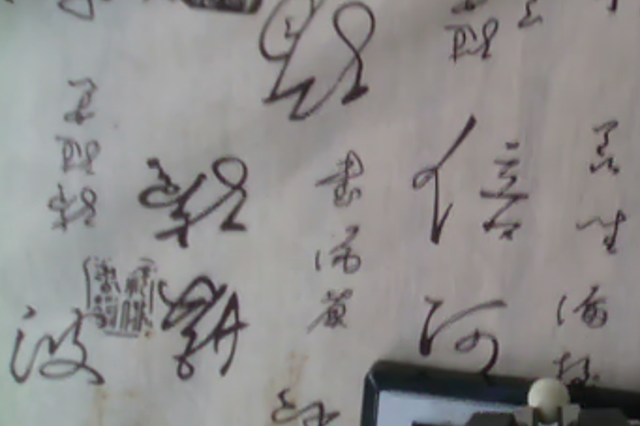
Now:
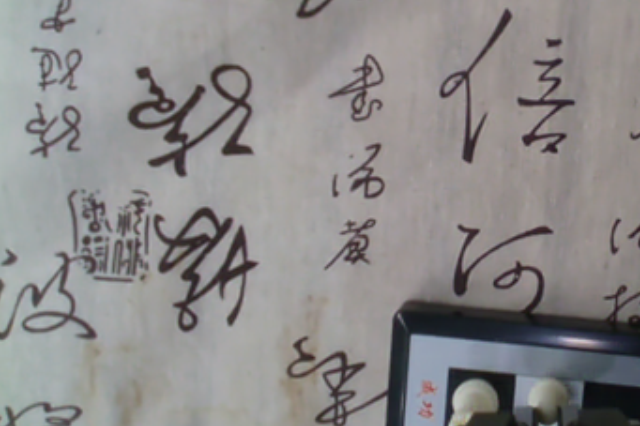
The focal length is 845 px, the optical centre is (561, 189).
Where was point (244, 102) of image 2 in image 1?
[241, 188]
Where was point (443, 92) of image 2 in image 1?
[415, 185]
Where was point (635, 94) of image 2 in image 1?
[581, 191]
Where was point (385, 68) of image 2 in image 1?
[365, 163]
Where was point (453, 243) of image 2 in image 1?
[420, 312]
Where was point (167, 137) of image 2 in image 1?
[172, 215]
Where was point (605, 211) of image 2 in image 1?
[553, 288]
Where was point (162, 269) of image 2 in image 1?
[164, 326]
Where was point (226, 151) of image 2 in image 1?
[223, 228]
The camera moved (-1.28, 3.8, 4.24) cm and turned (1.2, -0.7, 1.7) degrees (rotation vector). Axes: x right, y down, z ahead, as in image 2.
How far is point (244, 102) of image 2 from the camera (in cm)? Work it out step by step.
Same point in image 1: (241, 188)
Lens distortion: small
Corrected for the turn = (241, 188) rotated by (-1.2, 0.7, -1.7) degrees = (253, 215)
Parallax in y = 215 - 102 = 113 px
Pixels from centre = 215 - 189 = 26 px
Depth = (focal length * move down - pixels from centre * move ahead) / parallax = (845 * 3.8 - 26 * 4.24) / 113 = (3211 - 110.24) / 113 = 3100.76 / 113 = 27.4 cm
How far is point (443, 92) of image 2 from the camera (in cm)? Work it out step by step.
Same point in image 1: (415, 185)
Lens distortion: small
Corrected for the turn = (415, 185) rotated by (-1.2, 0.7, -1.7) degrees = (426, 207)
Parallax in y = 207 - 92 = 115 px
Pixels from centre = 207 - 189 = 18 px
Depth = (focal length * move down - pixels from centre * move ahead) / parallax = (845 * 3.8 - 18 * 4.24) / 115 = (3211 - 76.32) / 115 = 3134.68 / 115 = 27.3 cm
